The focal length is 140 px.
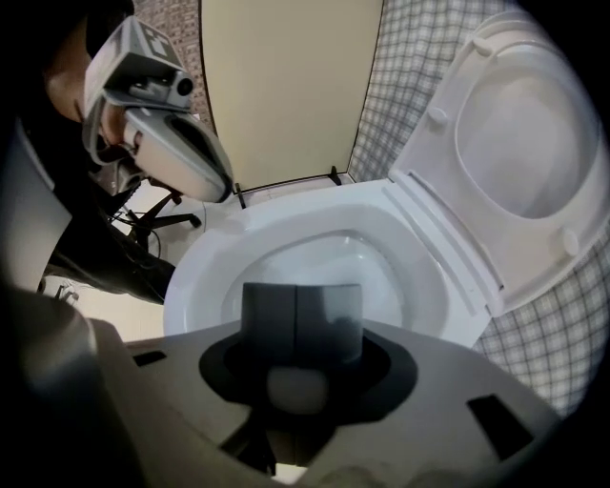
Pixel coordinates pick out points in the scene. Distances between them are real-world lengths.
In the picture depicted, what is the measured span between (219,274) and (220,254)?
31 mm

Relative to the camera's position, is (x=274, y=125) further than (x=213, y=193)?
Yes

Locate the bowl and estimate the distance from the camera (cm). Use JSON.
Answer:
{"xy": [201, 277], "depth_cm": 16.2}

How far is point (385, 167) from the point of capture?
650 mm

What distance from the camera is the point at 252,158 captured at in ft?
2.453

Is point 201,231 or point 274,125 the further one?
point 201,231

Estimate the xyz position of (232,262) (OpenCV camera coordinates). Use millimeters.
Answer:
(-112, 32, 205)

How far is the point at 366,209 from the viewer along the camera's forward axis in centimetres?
26.9

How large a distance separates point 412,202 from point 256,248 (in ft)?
1.026

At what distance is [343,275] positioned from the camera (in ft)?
1.253

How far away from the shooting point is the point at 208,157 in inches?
3.70

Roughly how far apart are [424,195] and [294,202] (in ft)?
0.870

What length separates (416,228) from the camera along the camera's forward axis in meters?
0.229

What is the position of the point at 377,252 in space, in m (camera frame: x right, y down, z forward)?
(0.181, 0.026, 0.336)

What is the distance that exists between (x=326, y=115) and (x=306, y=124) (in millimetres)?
139

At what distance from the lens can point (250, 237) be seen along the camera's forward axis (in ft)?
0.680

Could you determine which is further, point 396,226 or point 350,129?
point 350,129

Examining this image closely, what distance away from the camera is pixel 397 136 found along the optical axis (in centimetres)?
51.5
